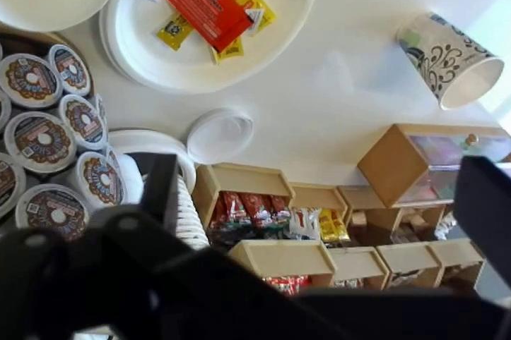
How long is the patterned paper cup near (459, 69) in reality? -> Roughly 4.7 in.
